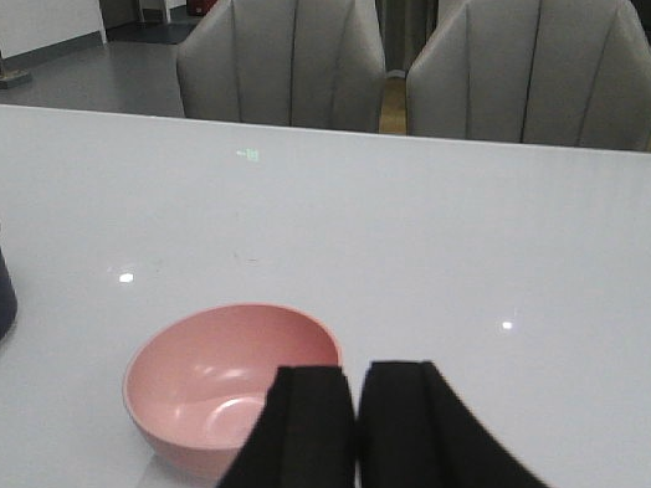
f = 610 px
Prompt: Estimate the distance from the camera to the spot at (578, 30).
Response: From the lens, the spot at (578, 30) is about 46 inches away.

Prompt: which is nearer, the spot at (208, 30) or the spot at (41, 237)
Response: Depth-wise, of the spot at (208, 30) and the spot at (41, 237), the nearer is the spot at (41, 237).

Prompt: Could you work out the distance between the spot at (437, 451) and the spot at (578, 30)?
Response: The estimated distance from the spot at (578, 30) to the spot at (437, 451) is 49 inches.

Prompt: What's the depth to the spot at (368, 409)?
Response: The distance between the lens and the spot at (368, 409) is 4 inches.

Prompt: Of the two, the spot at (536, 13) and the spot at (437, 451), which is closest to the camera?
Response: Of the spot at (536, 13) and the spot at (437, 451), nearest the camera position is the spot at (437, 451).

